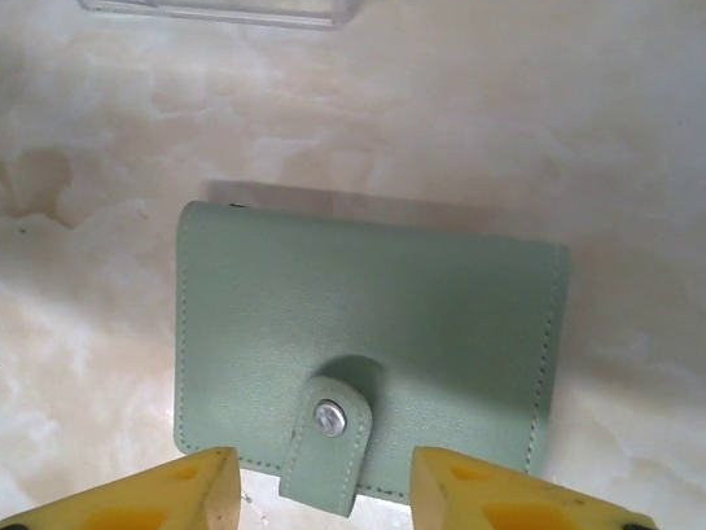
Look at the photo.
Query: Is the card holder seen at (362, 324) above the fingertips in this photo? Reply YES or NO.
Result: YES
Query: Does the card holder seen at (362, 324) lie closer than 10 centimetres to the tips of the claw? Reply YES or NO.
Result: YES
